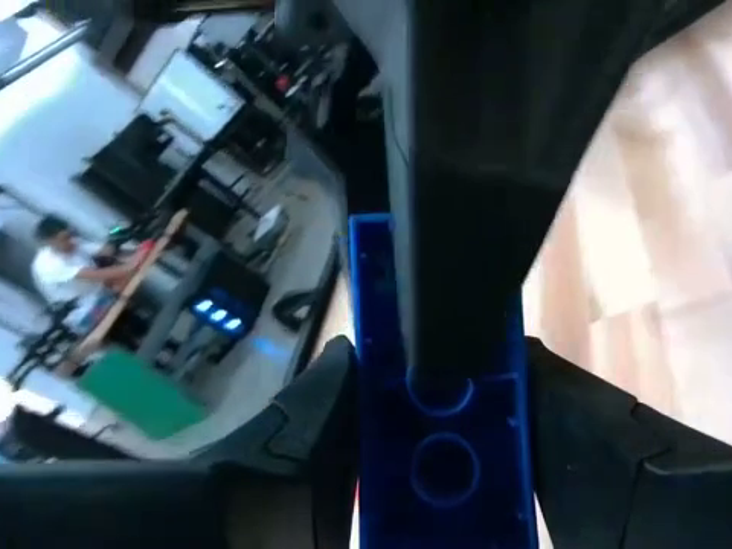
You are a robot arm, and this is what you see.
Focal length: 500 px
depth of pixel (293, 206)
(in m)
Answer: 5.1 m
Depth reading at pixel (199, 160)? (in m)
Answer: 4.7 m
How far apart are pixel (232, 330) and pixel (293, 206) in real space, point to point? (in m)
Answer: 1.7 m
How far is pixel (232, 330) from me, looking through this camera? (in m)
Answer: 3.9 m
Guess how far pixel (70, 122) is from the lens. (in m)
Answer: 4.8 m
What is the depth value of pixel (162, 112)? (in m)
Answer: 4.8 m
